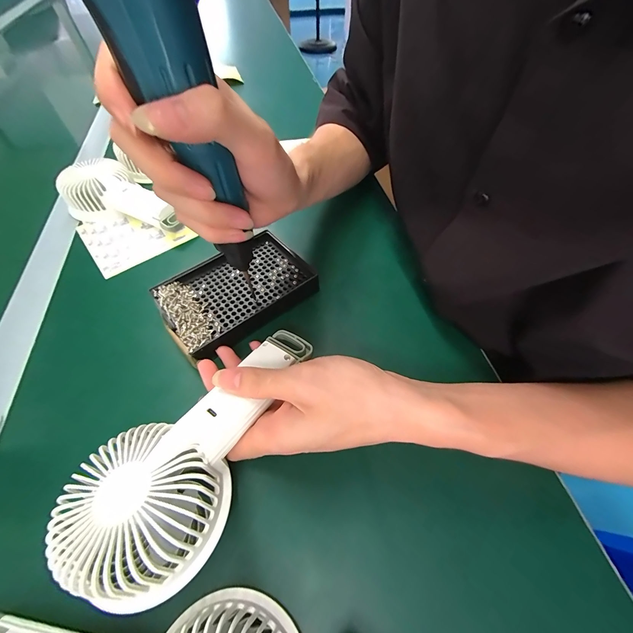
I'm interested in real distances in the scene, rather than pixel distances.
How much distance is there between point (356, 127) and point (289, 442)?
0.328 m

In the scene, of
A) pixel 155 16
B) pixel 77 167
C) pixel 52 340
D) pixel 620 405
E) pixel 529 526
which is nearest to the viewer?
pixel 155 16

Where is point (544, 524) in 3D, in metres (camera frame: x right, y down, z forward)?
(0.163, 0.149, 0.207)

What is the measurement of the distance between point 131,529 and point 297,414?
97 millimetres

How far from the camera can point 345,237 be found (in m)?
0.360

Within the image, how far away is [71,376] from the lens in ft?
0.845

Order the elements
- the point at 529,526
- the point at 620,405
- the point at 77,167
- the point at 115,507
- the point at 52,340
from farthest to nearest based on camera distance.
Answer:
1. the point at 77,167
2. the point at 52,340
3. the point at 529,526
4. the point at 620,405
5. the point at 115,507

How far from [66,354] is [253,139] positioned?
261 mm

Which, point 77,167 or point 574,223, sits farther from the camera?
point 77,167

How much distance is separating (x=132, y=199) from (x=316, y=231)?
0.795 feet

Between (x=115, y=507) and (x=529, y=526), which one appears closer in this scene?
(x=115, y=507)

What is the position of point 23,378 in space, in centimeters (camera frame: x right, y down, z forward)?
(-25.2, 5.3, 24.9)

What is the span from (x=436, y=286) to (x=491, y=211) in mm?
68

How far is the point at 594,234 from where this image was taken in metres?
0.151

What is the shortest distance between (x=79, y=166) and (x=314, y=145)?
1.021ft

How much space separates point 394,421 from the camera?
0.545ft

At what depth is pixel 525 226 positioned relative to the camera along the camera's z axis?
0.183 meters

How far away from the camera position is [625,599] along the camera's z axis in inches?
6.65

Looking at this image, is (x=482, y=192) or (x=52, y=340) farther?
(x=52, y=340)

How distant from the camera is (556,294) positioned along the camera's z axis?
7.47 inches

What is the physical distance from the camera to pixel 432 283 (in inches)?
9.91

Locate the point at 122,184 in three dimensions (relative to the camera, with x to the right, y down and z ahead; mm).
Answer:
(-245, -167, 364)

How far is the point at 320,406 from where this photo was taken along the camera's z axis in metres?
0.166
